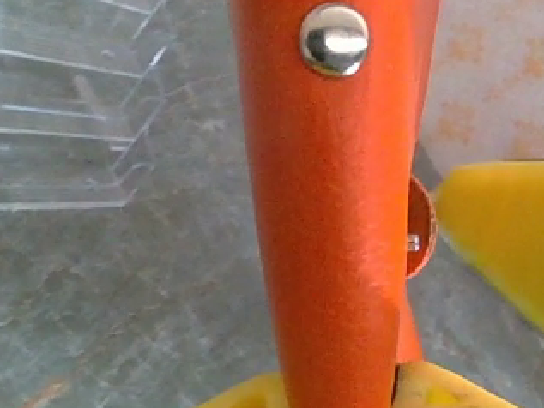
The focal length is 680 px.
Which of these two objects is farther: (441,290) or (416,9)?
(441,290)

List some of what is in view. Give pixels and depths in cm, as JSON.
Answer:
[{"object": "card holder", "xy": [328, 206], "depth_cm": 6.0}]

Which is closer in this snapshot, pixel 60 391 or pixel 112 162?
pixel 60 391

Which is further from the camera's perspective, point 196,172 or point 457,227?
point 196,172

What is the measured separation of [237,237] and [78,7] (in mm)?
164

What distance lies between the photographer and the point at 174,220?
0.38 m

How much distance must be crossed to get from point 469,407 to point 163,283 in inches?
11.26

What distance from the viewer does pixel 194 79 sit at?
480 mm

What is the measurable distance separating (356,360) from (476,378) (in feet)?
1.69

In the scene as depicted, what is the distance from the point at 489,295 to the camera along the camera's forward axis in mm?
653

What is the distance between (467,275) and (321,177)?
609mm

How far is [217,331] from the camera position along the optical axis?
1.187 feet

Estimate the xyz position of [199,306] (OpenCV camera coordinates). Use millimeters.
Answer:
(-37, 53, 363)

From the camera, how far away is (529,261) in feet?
0.60

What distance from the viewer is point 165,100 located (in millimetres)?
440

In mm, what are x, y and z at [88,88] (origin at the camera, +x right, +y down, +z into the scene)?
(-88, -56, 335)

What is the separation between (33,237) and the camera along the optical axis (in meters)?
0.31

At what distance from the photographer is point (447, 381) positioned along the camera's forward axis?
0.08 metres
